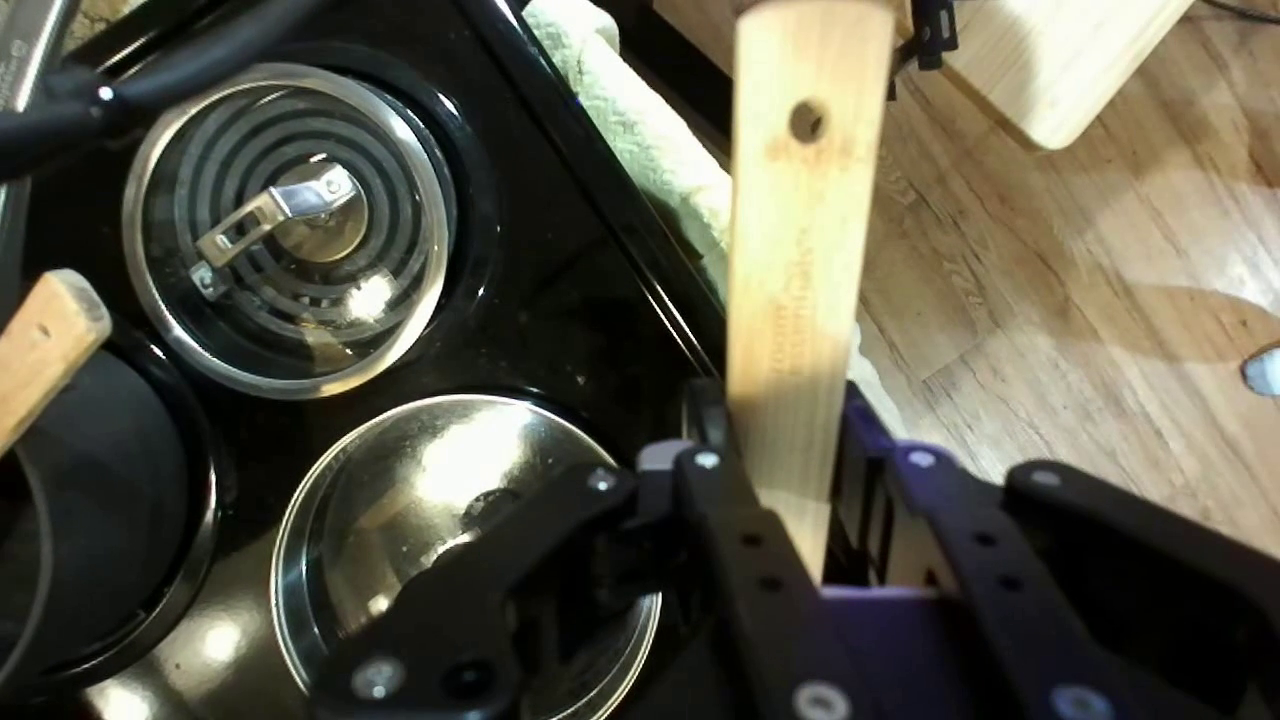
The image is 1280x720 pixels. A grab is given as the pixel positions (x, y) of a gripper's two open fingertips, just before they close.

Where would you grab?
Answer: [[228, 280], [347, 163]]

